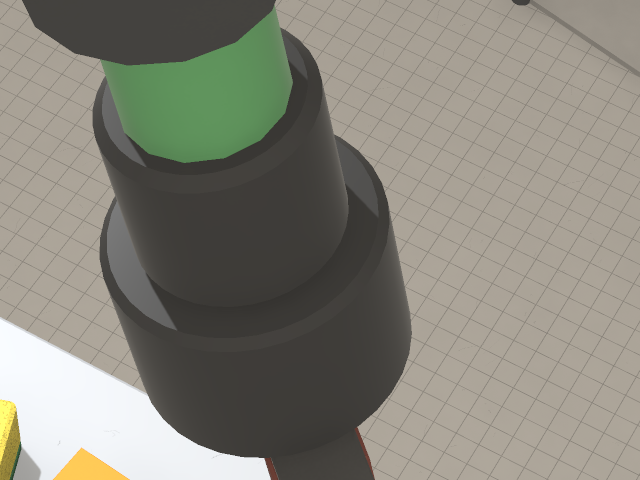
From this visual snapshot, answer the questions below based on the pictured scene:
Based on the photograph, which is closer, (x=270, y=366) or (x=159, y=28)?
(x=159, y=28)

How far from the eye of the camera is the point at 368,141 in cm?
220.4

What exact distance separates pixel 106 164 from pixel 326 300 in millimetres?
64

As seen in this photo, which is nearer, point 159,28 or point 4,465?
point 159,28

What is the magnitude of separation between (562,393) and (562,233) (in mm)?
174

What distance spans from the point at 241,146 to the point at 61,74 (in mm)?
1733

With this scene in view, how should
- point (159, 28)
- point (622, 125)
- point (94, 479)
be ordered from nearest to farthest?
point (159, 28) < point (94, 479) < point (622, 125)

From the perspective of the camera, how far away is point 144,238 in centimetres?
55.0

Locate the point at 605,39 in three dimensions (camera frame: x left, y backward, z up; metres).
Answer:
(-0.282, -2.278, 0.198)

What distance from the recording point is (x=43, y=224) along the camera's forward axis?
7.007ft

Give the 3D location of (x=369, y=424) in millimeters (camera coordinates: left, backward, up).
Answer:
(-43, -2028, -162)

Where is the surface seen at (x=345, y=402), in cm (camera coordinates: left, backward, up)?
(-0.6, -58.6, -4.1)

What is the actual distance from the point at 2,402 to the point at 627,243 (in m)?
1.238

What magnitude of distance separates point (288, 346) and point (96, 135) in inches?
2.75

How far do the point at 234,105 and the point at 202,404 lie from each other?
9.8cm

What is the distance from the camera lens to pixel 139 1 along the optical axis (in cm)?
47.1

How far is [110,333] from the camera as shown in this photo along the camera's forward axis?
2.071 m

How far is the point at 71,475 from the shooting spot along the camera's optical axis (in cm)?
96.6

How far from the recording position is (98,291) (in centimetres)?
209.6

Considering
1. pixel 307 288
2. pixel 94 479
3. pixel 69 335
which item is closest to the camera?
pixel 307 288

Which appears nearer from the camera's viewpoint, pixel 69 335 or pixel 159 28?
pixel 159 28

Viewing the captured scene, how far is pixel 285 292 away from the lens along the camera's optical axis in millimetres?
558

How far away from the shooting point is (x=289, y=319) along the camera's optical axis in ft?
1.829
